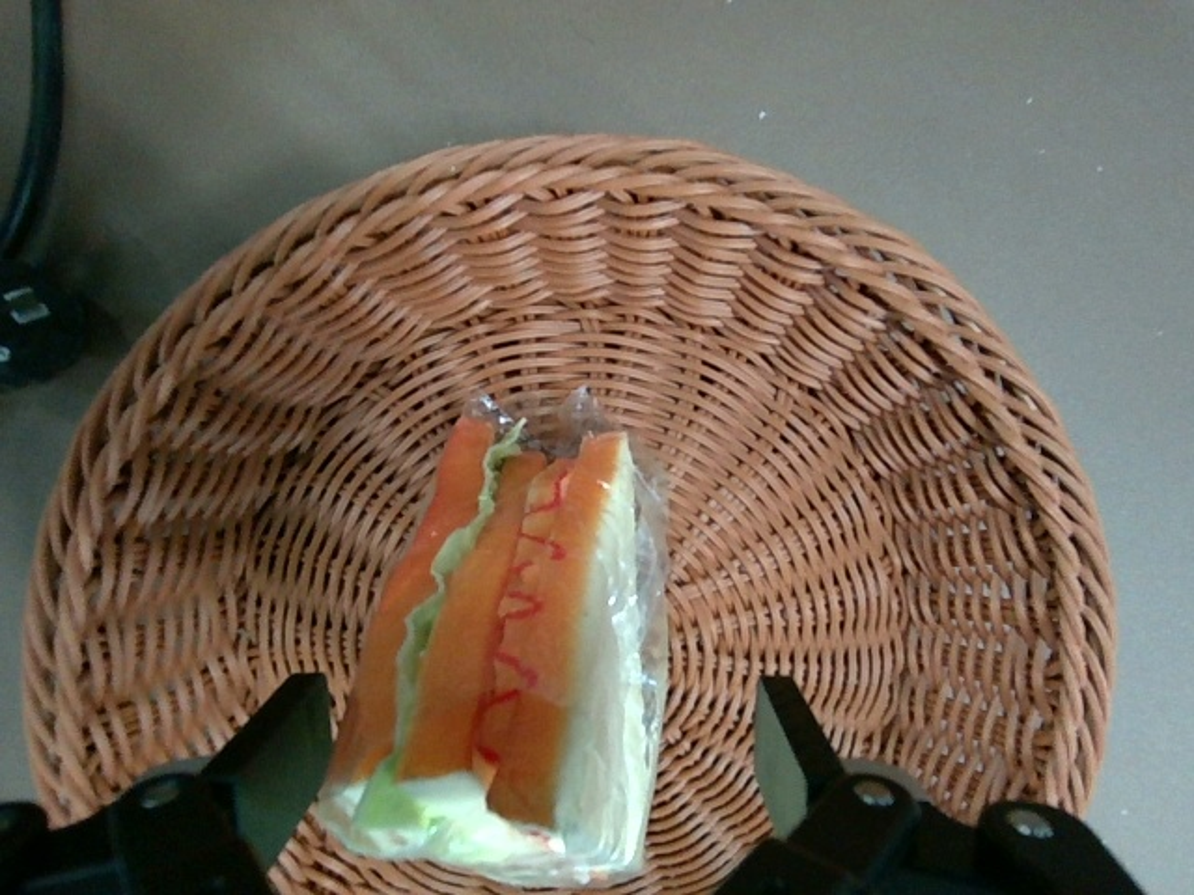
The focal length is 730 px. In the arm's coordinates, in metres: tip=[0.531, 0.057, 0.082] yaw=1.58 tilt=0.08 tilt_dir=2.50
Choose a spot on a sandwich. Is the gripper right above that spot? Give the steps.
Sandwich: at (513, 644)
Spot straight below the gripper: (548, 688)
Gap right in the image ≈ -0.005 m
Gap up in the image ≈ 0.021 m
Image right, in the arm's axes = (cos(yaw), sin(yaw)) = (cos(1.58), sin(1.58)) = (-0.009, 1.000)
Image up, in the arm's axes = (-sin(yaw), cos(yaw)) = (-1.000, -0.009)
Move = gap right · image right + gap up · image up = -0.005 · (-0.009, 1.000) + 0.021 · (-1.000, -0.009) = (-0.021, -0.005) m
Goal = tip + move = (0.531, 0.057) + (-0.021, -0.005) = (0.510, 0.052) m
Distance to move = √((-0.021)² + (-0.005)²) = 0.022 m
Lined up (within 0.02 m)? 0.022 ≥ 0.02, so no
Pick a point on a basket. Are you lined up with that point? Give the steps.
Basket: at (877, 429)
Spot straight below the gripper: (548, 688)
Gap right in the image ≈ 0.101 m
Gap up in the image ≈ 0.054 m
Image right, in the arm's axes = (cos(yaw), sin(yaw)) = (cos(1.58), sin(1.58)) = (-0.009, 1.000)
Image up, in the arm's axes = (-sin(yaw), cos(yaw)) = (-1.000, -0.009)
Move = gap right · image right + gap up · image up = 0.101 · (-0.009, 1.000) + 0.054 · (-1.000, -0.009) = (-0.055, 0.101) m
Goal = tip + move = (0.531, 0.057) + (-0.055, 0.101) = (0.476, 0.158) m
Distance to move = √((-0.055)² + 0.101²) = 0.115 m
Lined up (within 0.02 m)? 0.115 ≥ 0.02, so no
